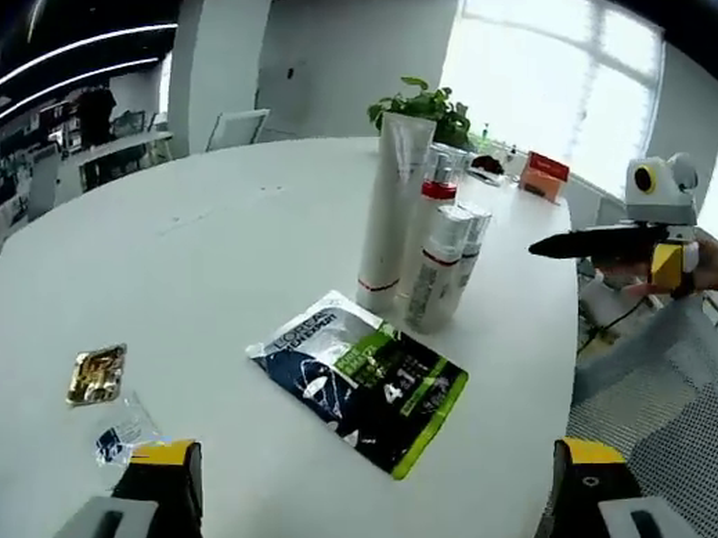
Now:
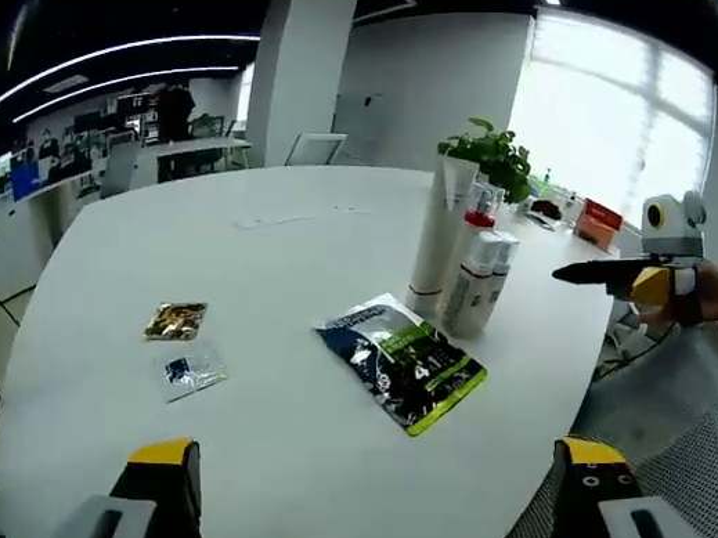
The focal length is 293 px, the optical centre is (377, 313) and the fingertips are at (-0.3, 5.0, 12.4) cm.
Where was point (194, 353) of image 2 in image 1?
[122, 417]
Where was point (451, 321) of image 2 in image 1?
[416, 317]
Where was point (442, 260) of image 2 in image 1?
[396, 244]
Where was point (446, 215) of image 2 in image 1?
[399, 189]
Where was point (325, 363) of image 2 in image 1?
[274, 401]
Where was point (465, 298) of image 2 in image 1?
[432, 289]
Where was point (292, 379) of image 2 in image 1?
[239, 433]
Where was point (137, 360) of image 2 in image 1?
[66, 436]
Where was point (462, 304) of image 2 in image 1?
[429, 298]
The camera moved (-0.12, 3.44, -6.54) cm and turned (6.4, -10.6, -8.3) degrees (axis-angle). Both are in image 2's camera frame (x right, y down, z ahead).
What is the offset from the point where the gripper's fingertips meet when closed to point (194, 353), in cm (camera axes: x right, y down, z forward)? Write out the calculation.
Match in image 1: (122, 417)
Lens distortion: too large to triangulate
Depth by eye ~ 24.6 cm
Right of the camera ~ -18.0 cm
Down from the camera ~ 3.9 cm
From the fingertips = (right, down, depth) - fingertips = (-18.0, 3.9, 24.6) - (-0.3, 5.0, 12.4) = (-17.7, -1.1, 12.2) cm
Between the fingers? no
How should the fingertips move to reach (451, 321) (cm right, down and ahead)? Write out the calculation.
Match in image 1: (416, 317)
Lens distortion: small
Without the rotation = (416, 317) rotated by (-6.4, 10.6, 8.3) degrees = (470, 361)
Shift in y = 361 - 321 = 40 px
Pixels from centre = 361 - 313 = 48 px
Depth = (focal length * move down - pixels from centre * move ahead) / shift = (293 * 3.44 - 48 * (-6.54)) / 40 = (1007.92 - (-313.92)) / 40 = 1321.84 / 40 = 33.0 cm
Right of the camera ~ 8.6 cm
Down from the camera ~ 1.0 cm
From the fingertips = (right, down, depth) - fingertips = (8.6, 1.0, 33.0) - (-0.3, 5.0, 12.4) = (8.9, -4.0, 20.6) cm
Between the fingers? no
